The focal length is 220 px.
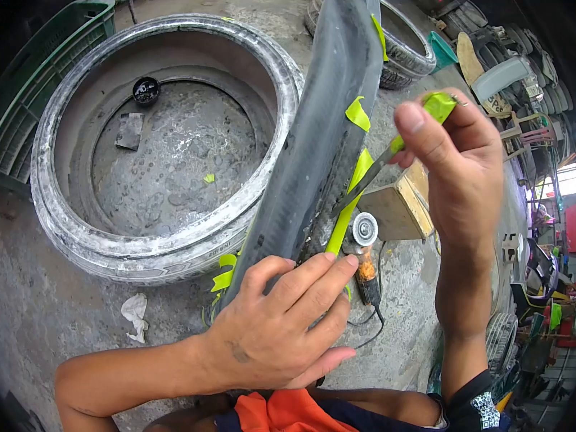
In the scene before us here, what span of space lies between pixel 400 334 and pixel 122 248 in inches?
33.98

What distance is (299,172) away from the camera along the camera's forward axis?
0.20 metres

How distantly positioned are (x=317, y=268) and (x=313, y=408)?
0.941ft

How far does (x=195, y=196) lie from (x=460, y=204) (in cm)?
50.7

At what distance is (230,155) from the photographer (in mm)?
535

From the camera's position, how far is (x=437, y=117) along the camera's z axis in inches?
3.84

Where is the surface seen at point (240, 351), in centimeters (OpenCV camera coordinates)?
(-3.7, 10.3, 14.3)

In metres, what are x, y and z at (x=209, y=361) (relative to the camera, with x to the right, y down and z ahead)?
(-0.068, 0.121, 0.148)

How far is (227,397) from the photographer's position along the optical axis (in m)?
0.38

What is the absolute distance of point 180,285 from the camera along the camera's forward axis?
45.1 cm

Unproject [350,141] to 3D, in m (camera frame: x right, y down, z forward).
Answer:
(0.051, -0.062, 0.168)

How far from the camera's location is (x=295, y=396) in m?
0.30

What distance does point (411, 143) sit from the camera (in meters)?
0.10

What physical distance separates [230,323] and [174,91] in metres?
0.62

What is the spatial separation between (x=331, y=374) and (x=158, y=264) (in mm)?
597

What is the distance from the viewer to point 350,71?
0.19 meters

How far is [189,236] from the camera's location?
27.8 centimetres

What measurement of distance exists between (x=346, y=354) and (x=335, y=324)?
0.04m
